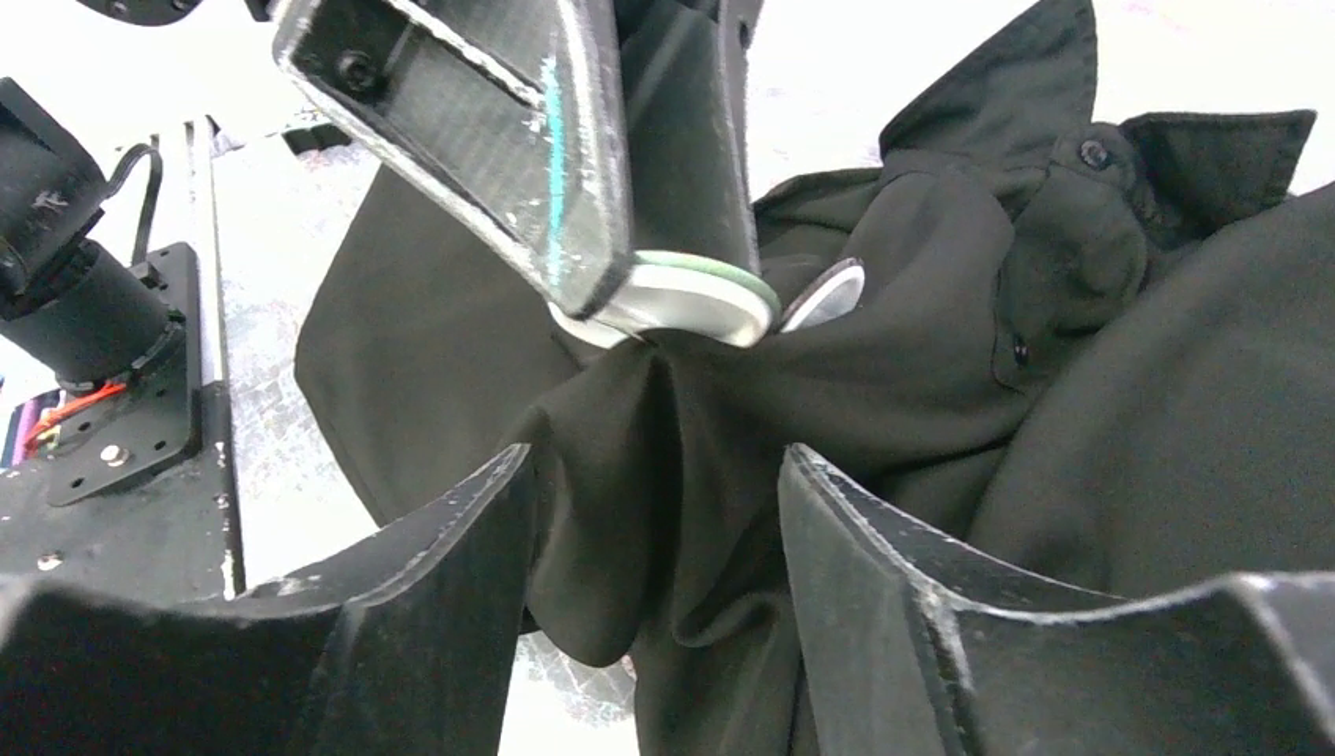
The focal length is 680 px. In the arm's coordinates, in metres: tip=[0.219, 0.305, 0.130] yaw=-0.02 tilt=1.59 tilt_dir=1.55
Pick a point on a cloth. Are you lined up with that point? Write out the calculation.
Cloth: pixel (1063, 389)
Going straight down, the gripper lands at: (656, 456)
Offset right in the picture ≈ 0.118 m
Offset up in the picture ≈ 0.049 m
Picture right, in the arm's axes = (cos(yaw), sin(yaw)) = (cos(-0.02), sin(-0.02)) = (1.000, -0.020)
Picture up, in the arm's axes = (-sin(yaw), cos(yaw)) = (0.020, 1.000)
Move = offset right × picture right + offset up × picture up = 0.118 × (1.000, -0.020) + 0.049 × (0.020, 1.000) = (0.119, 0.047) m
New position = tip + move = (0.219, 0.305) + (0.119, 0.047) = (0.338, 0.352) m
Length of the move = √(0.119² + 0.047²) = 0.128 m
Lined up (within 0.02 m)? 0.128 ≥ 0.02, so no
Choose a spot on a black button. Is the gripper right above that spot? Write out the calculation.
Black button: pixel (1096, 156)
Going straight down, the gripper lands at: (656, 456)
Offset right in the picture ≈ 0.167 m
Offset up in the picture ≈ 0.156 m
Picture right, in the arm's axes = (cos(yaw), sin(yaw)) = (cos(-0.02), sin(-0.02)) = (1.000, -0.020)
Picture up, in the arm's axes = (-sin(yaw), cos(yaw)) = (0.020, 1.000)
Move = offset right × picture right + offset up × picture up = 0.167 × (1.000, -0.020) + 0.156 × (0.020, 1.000) = (0.170, 0.153) m
New position = tip + move = (0.219, 0.305) + (0.170, 0.153) = (0.389, 0.458) m
Length of the move = √(0.170² + 0.153²) = 0.229 m
Lined up (within 0.02 m)? 0.229 ≥ 0.02, so no
